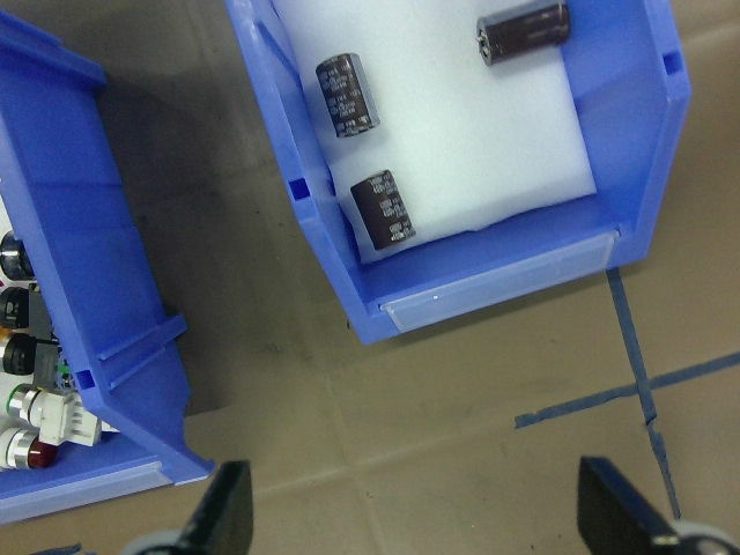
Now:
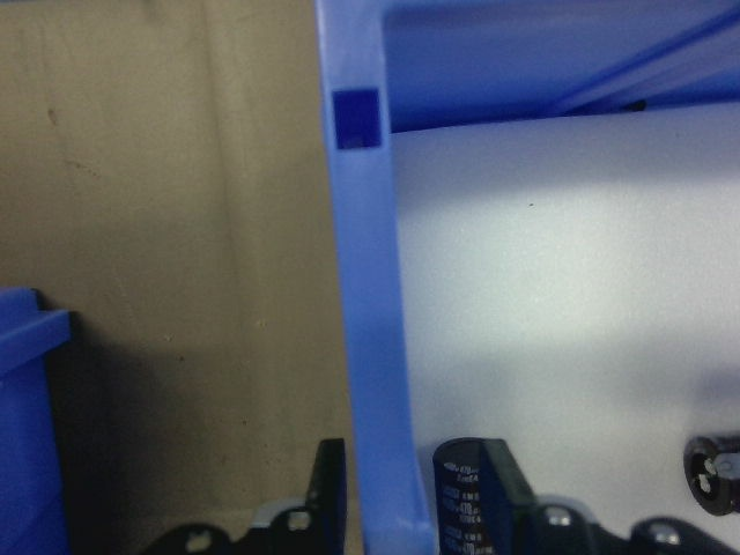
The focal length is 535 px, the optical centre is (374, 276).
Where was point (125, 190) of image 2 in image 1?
out of view
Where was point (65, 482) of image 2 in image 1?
[122, 180]
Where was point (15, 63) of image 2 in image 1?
out of view
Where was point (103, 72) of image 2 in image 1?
out of view
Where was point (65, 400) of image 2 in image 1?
[111, 126]
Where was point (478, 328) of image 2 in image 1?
out of view
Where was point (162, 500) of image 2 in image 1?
[180, 179]
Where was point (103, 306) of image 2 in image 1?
[120, 61]
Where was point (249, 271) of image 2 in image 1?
[197, 18]
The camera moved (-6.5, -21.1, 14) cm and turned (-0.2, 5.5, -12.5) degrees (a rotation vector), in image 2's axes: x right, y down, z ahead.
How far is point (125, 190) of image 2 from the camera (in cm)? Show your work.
Match in image 1: out of view, so can't triangulate
Depth ~ 22.3 cm
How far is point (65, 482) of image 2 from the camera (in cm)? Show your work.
Match in image 1: (122, 180)
Lens distortion: small
Without the rotation = (122, 180) rotated by (0.2, -5.5, 12.5) degrees = (85, 113)
Shift in y = 113 - 482 = -369 px
Pixels from centre = 113 - 276 = -163 px
Depth = (focal length * move down - pixels from centre * move ahead) / shift = (535 * (-21.1) - (-163) * 14) / (-369) = (-11288.5 - (-2282)) / (-369) = -9006.5 / (-369) = 24.4 cm
